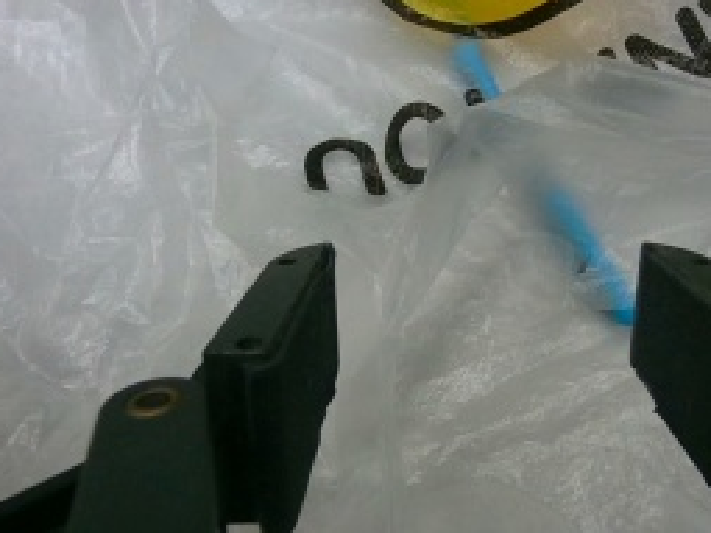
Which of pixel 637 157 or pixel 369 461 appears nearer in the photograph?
pixel 369 461

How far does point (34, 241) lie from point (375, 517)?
0.450ft

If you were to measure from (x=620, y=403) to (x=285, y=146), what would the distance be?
0.136 meters

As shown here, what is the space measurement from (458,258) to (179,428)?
0.133m

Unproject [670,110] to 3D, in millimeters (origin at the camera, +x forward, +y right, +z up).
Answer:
(204, 114, 56)

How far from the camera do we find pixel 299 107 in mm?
220

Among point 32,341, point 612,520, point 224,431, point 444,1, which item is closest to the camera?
point 224,431

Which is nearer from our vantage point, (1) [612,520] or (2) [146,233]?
(1) [612,520]

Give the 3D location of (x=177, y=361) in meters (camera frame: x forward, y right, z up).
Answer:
(0.184, -0.051, -0.027)

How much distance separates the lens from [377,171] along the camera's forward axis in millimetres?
205

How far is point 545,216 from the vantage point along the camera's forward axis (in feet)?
0.628

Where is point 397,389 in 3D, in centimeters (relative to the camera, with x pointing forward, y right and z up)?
(17.3, 1.2, -3.5)

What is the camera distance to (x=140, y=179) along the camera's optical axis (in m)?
0.213

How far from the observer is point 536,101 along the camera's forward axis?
0.210 metres

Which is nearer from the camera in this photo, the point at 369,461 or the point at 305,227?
the point at 369,461

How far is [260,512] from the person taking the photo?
76 millimetres

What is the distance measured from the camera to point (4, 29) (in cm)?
25.1

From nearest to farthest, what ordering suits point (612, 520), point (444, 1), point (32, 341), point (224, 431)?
point (224, 431) < point (612, 520) < point (32, 341) < point (444, 1)

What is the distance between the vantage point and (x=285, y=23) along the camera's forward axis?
23.8cm

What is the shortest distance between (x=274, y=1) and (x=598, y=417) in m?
0.195

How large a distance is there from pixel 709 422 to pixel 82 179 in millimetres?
202

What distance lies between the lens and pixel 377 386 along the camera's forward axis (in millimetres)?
174

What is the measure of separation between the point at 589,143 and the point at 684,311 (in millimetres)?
133
